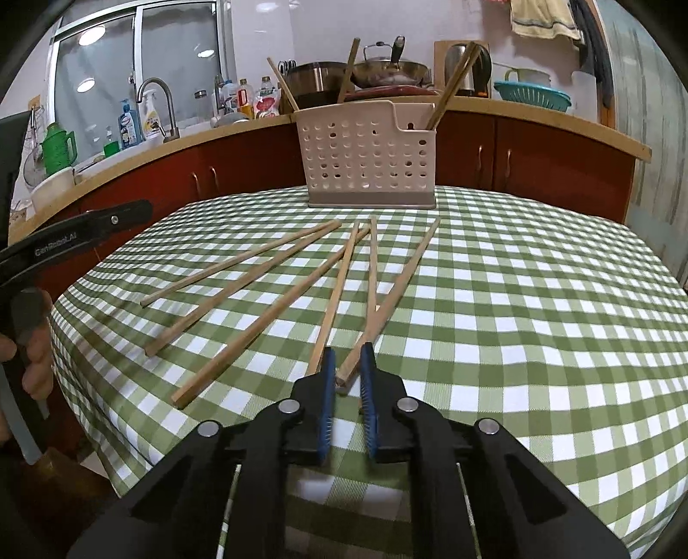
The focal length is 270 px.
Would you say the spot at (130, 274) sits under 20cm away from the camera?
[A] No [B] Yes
A
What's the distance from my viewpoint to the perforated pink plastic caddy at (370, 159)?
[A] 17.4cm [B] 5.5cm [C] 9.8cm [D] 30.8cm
D
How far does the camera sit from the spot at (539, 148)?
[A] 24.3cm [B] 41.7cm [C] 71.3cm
B
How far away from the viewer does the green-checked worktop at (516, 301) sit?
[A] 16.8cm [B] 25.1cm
A
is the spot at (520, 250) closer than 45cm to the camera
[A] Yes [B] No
A
